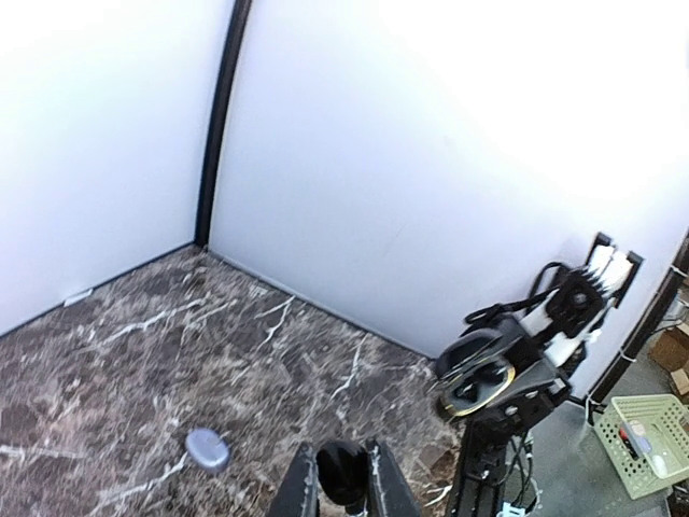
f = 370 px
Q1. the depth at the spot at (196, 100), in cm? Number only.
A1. 71.2

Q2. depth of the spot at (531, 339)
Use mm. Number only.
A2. 252

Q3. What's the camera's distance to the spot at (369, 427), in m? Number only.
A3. 0.517

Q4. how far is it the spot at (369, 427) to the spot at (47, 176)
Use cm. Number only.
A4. 64.9

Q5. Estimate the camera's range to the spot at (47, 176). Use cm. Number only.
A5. 46.2

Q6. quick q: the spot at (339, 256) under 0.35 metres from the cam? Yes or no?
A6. No.

